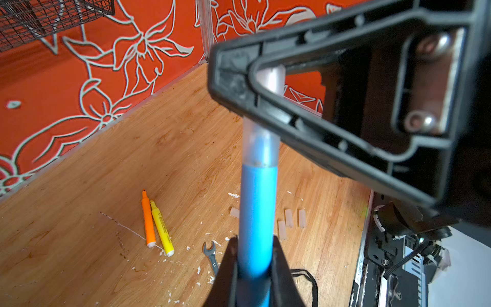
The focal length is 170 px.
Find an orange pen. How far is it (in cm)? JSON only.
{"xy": [145, 201], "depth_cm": 38.4}
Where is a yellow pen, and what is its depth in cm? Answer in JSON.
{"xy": [156, 212], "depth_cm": 37.2}
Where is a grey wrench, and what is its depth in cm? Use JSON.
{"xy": [208, 252], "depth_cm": 34.8}
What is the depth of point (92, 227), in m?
0.359
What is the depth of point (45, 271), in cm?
31.5
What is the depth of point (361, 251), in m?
0.374
